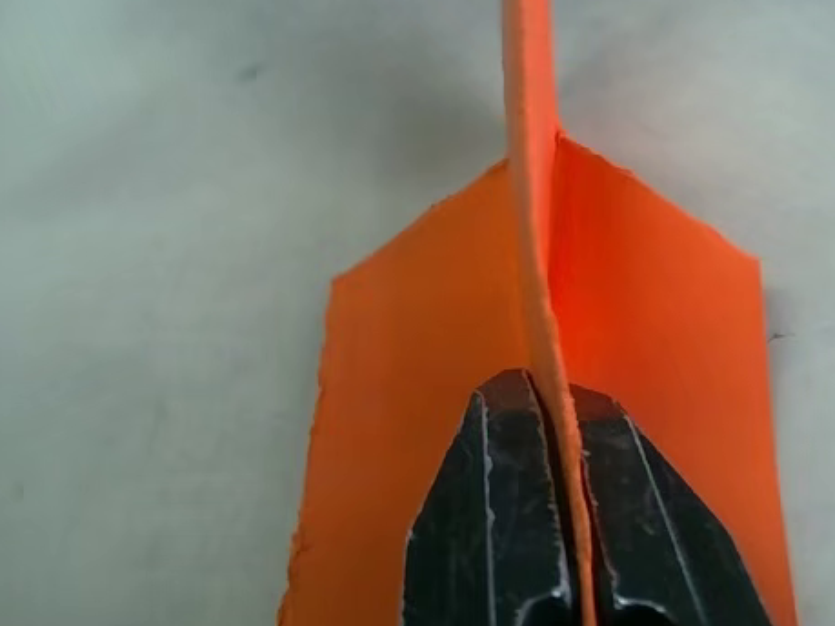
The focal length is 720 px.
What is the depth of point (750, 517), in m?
0.10
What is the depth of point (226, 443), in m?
0.12
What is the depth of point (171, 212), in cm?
14.1
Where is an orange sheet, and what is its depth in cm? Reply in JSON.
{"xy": [657, 328], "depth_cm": 11.0}
